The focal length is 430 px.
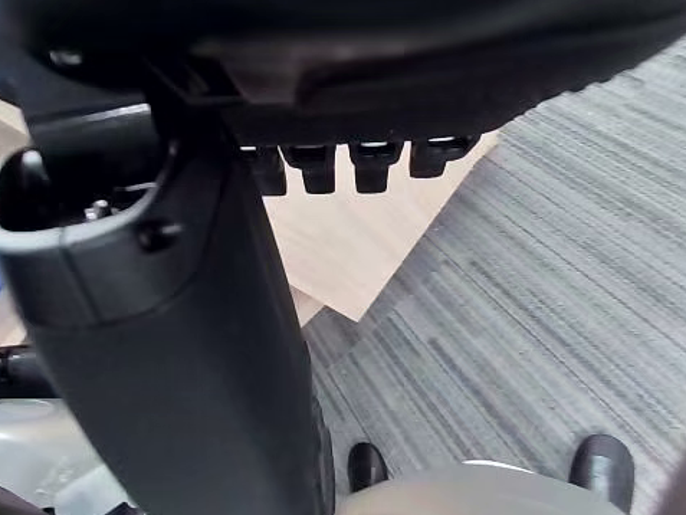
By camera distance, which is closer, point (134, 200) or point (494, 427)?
point (134, 200)

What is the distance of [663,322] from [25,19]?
2.403ft

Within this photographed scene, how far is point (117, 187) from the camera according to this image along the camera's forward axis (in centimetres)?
5.3

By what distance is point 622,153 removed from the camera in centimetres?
71.8

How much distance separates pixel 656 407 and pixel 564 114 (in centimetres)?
50.1

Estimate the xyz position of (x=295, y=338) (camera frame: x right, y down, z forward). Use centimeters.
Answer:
(-0.8, 1.4, 7.4)

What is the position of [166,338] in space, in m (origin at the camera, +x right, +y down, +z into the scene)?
(-0.022, 0.010, 0.053)

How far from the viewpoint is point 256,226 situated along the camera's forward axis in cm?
6.3

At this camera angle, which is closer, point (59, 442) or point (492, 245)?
point (59, 442)

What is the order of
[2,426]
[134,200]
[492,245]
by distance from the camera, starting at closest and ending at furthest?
[134,200]
[2,426]
[492,245]

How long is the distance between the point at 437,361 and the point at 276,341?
71.2cm

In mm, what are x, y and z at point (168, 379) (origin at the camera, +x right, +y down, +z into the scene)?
(-23, 16, 56)

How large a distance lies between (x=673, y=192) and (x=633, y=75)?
9.26 inches

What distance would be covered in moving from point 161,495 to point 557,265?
2.396 ft

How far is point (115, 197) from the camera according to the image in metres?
0.053

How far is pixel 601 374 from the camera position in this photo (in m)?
0.614

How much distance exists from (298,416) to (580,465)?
0.634 metres

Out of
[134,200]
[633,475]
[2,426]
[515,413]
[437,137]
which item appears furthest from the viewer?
[515,413]

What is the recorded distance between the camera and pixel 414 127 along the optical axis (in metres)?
0.068

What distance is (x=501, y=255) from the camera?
2.469 ft

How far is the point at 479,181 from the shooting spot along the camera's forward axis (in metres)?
0.827

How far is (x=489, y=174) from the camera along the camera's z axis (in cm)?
82.2

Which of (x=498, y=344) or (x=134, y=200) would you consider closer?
(x=134, y=200)
